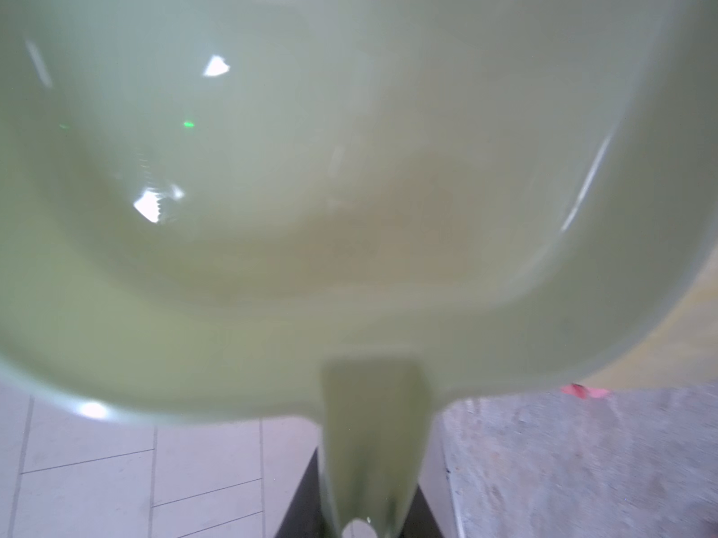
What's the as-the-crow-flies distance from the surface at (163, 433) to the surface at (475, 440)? 44.1 cm
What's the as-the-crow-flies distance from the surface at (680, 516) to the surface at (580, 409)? 10.5 cm
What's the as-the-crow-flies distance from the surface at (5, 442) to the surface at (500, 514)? 60.5 cm
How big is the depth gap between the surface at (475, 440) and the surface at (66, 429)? 13.2 cm
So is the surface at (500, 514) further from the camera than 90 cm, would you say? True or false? false
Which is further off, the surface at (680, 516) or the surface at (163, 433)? the surface at (163, 433)
